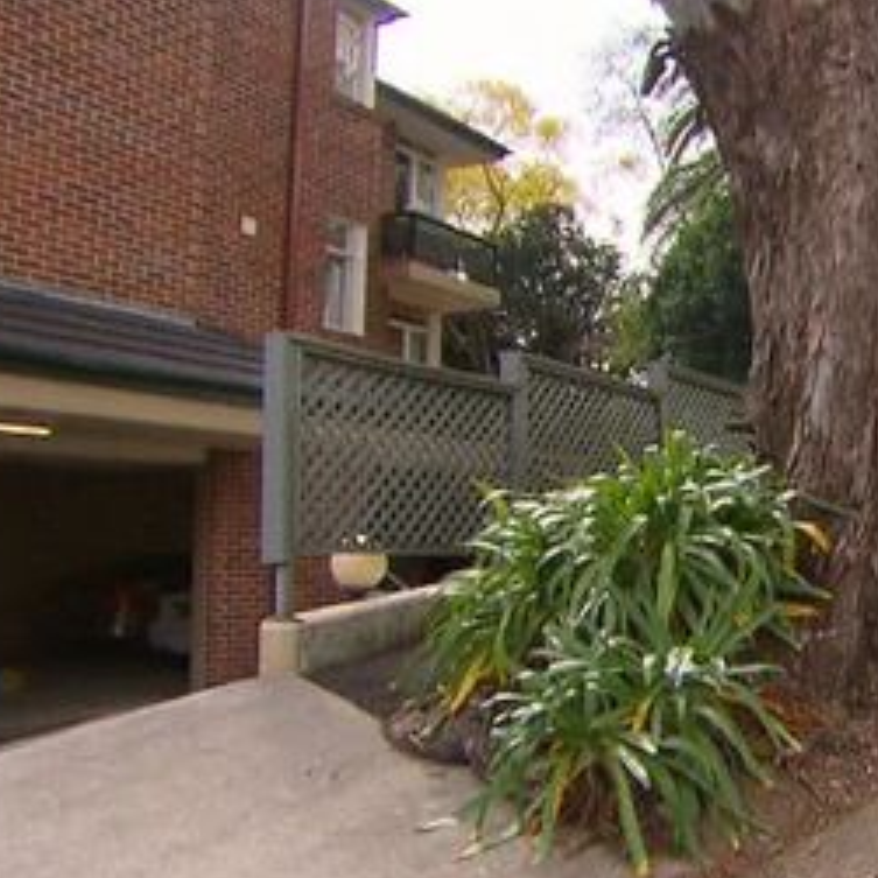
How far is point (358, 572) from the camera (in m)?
5.695
